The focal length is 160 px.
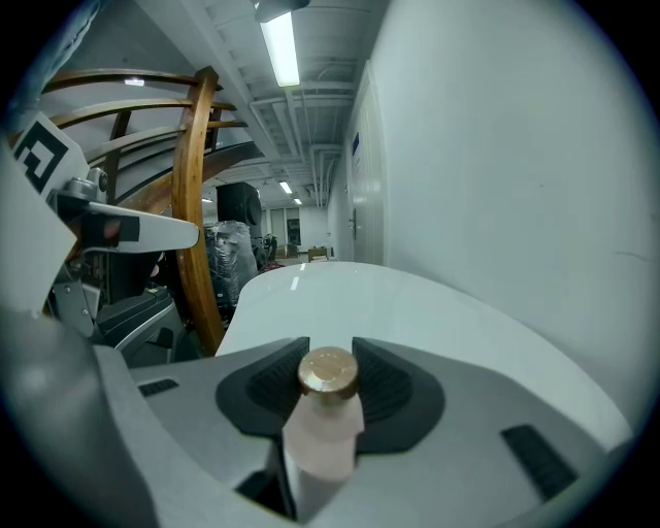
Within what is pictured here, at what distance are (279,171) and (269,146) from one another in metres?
0.993

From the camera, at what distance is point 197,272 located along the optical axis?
737 mm

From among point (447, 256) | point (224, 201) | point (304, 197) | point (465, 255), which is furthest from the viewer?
point (304, 197)

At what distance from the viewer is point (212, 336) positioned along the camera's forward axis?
2.674 feet

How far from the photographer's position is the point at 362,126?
94.5cm

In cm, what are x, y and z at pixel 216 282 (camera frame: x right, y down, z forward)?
(-99.2, 16.3, 114.4)

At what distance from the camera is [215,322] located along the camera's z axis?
0.854 metres

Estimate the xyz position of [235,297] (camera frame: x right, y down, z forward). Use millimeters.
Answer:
(-843, 302, 1215)

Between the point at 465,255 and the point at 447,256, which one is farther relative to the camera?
the point at 447,256

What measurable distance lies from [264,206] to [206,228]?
273.0 cm

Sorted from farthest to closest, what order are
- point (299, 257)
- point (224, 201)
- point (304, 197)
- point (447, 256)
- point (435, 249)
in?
point (299, 257)
point (304, 197)
point (224, 201)
point (435, 249)
point (447, 256)

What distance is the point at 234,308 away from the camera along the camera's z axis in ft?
4.004

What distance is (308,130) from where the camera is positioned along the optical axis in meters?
1.554

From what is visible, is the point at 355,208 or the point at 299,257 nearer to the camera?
the point at 355,208

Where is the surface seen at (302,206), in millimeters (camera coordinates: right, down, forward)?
(-730, -1391, 3677)

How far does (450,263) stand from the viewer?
36.6 cm

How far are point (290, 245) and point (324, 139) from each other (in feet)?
8.103

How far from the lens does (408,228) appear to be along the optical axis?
1.862 ft

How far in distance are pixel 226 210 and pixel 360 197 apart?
1.701 meters

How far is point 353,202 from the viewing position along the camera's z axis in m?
1.534

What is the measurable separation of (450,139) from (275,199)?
366.5 centimetres

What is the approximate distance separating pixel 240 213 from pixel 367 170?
5.305 ft

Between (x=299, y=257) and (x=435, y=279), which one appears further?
(x=299, y=257)
